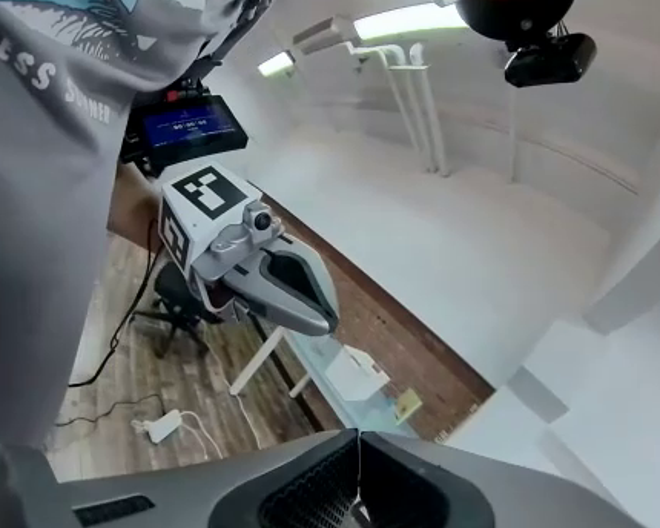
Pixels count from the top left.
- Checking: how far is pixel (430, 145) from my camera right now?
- 2.075 meters
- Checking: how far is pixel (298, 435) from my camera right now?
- 1.570 meters
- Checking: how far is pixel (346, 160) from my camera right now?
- 3.231 meters
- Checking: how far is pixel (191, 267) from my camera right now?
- 0.225 meters
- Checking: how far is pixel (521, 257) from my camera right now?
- 1.475 meters
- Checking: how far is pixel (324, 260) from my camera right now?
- 2.699 meters
